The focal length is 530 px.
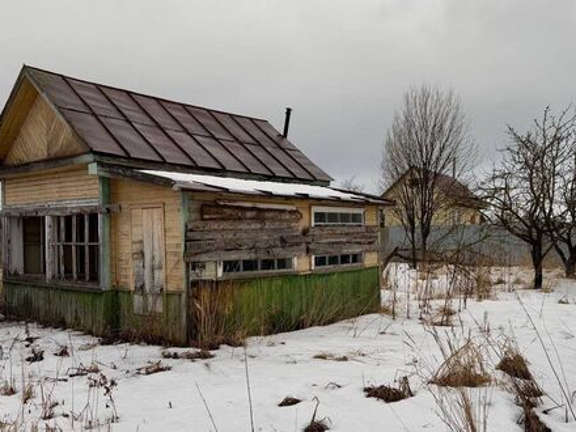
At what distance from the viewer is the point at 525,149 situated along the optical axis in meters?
13.9

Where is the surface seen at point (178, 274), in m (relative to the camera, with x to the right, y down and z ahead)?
(-1.59, 0.86, 7.95)

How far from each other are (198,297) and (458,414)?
185 inches

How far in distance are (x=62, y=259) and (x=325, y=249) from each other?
4757 millimetres

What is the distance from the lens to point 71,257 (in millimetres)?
10537

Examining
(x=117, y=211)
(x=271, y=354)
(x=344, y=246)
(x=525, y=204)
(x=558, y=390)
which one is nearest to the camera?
(x=558, y=390)

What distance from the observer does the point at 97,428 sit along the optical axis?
4.46 m

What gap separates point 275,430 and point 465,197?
11.4 m

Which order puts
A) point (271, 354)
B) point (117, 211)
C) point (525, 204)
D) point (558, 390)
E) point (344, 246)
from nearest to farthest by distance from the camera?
point (558, 390)
point (271, 354)
point (117, 211)
point (344, 246)
point (525, 204)

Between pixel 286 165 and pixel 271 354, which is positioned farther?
pixel 286 165

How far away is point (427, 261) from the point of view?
12.2m

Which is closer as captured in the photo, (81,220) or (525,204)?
(81,220)

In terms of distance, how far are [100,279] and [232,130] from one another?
16.9 feet

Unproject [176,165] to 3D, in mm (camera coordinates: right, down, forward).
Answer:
(-1991, -903, 9706)

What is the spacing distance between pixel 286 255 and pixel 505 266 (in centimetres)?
1244

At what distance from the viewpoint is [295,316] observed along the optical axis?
30.8 feet

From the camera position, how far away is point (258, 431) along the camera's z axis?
4.19 metres

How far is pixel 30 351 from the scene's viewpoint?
7.75 metres

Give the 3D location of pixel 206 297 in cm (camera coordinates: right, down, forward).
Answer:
(-119, 120, 792)

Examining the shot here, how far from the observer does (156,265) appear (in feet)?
27.2

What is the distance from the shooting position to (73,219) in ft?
31.5

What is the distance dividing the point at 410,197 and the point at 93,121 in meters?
14.5

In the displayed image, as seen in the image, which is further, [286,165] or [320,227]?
[286,165]
